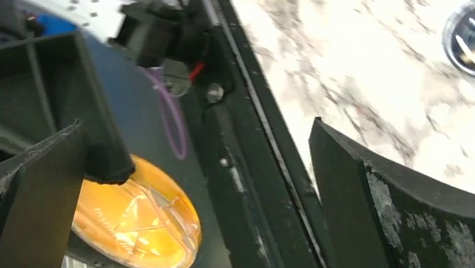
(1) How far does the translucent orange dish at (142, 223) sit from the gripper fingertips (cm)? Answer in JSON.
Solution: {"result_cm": 6.3}
